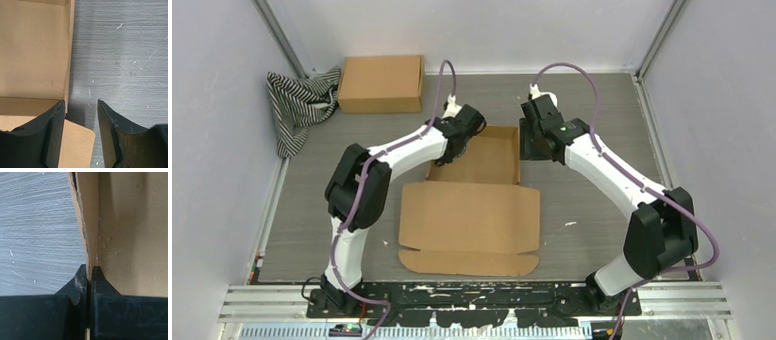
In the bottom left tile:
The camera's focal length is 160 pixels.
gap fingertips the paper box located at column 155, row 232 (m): 0.08
